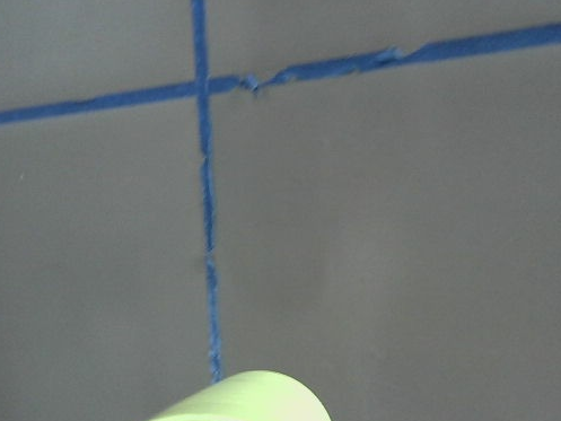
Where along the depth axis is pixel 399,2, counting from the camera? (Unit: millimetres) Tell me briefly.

Around 287 millimetres.

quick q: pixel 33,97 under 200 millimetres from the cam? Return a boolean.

false

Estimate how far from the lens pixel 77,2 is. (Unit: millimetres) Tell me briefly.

376 millimetres or so.

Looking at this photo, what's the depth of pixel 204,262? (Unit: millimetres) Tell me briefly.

Approximately 346 millimetres.

